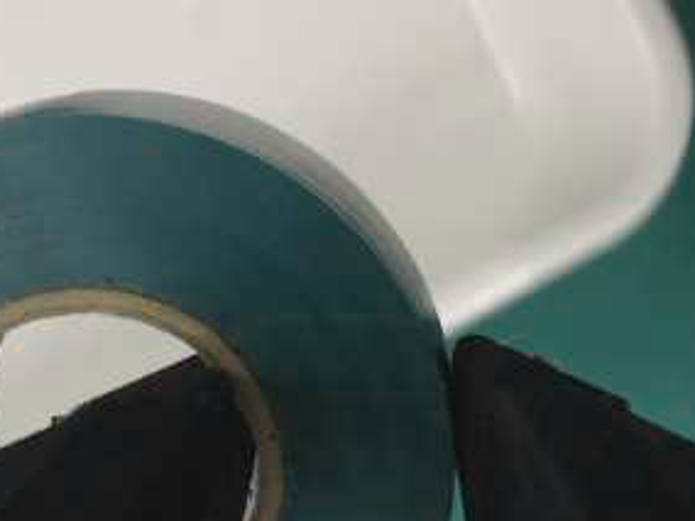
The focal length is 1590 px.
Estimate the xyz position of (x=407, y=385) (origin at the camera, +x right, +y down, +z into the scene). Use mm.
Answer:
(6, 11, 146)

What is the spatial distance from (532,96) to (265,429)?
226mm

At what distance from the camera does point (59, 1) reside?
0.34m

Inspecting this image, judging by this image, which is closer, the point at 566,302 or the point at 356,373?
the point at 356,373

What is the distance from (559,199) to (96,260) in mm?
216

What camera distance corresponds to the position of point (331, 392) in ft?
0.48

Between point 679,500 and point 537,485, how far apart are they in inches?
0.51

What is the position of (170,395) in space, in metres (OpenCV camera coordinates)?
(-0.015, 0.011, 0.135)

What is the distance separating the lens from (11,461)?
11.4cm

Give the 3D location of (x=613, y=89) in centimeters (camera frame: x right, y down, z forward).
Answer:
(5.6, -3.6, 33.8)

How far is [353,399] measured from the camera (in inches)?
5.76

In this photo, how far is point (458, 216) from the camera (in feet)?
1.18

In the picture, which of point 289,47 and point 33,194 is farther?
point 289,47

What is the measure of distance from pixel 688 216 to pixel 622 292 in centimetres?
2.4

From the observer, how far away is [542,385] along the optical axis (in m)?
0.14

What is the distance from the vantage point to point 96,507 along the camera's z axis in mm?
106

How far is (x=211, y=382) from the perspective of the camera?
0.473 feet

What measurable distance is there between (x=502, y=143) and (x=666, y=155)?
0.156 ft

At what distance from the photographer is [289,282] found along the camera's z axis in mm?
144
